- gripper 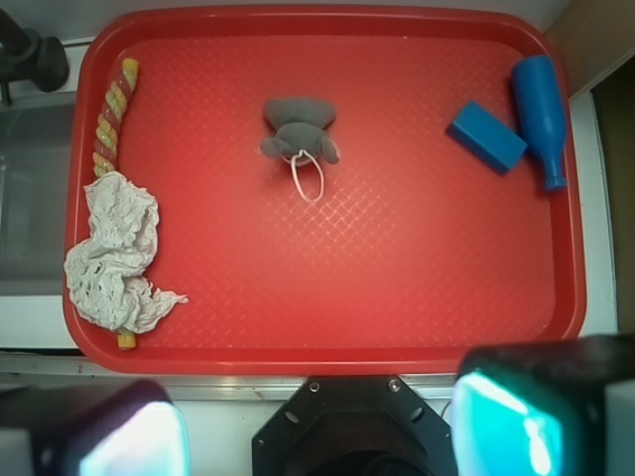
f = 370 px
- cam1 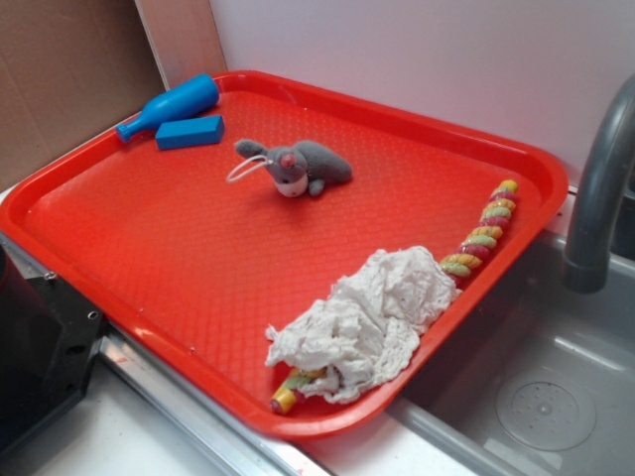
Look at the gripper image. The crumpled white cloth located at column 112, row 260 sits 0.284 metres from the camera.
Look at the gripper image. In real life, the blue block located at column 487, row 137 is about 0.065 metres long.
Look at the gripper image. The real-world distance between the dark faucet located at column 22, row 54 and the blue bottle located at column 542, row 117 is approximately 0.448 metres.
